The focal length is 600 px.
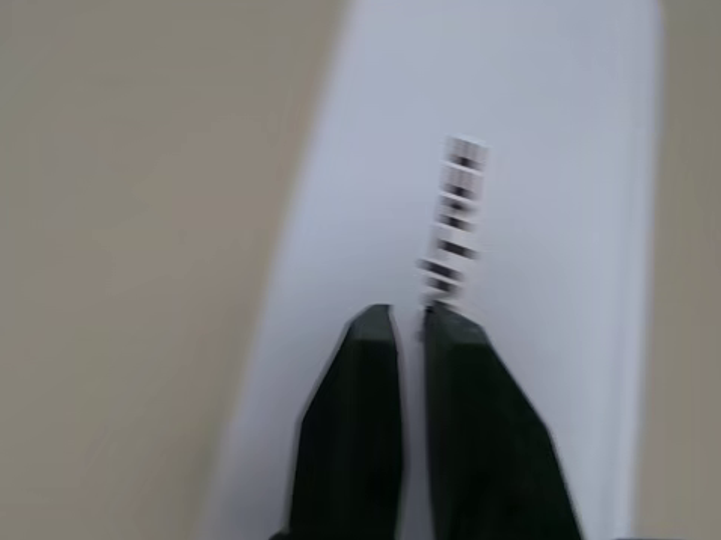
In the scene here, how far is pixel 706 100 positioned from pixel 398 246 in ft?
0.32

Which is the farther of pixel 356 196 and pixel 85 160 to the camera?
pixel 85 160

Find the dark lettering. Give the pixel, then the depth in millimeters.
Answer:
(456, 217), 160 millimeters

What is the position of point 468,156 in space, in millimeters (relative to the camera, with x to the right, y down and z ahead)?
(30, -32, 168)

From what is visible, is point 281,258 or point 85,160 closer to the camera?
point 281,258

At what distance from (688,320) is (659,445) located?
0.03 metres

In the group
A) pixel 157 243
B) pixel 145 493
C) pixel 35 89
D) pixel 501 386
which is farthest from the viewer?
pixel 35 89

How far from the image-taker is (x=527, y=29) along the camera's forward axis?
185mm

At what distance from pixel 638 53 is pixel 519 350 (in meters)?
0.10

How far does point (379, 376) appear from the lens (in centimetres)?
9.4

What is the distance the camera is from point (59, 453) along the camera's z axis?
156mm

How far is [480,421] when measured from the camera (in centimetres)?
8.6

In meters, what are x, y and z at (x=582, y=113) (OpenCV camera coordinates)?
(0.063, -0.044, 0.170)

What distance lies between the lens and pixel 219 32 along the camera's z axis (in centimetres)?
21.3

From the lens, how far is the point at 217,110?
19.7 centimetres

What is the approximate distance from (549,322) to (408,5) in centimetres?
11.5

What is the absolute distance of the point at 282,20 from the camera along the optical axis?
8.13 inches

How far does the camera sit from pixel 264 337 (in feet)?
0.51
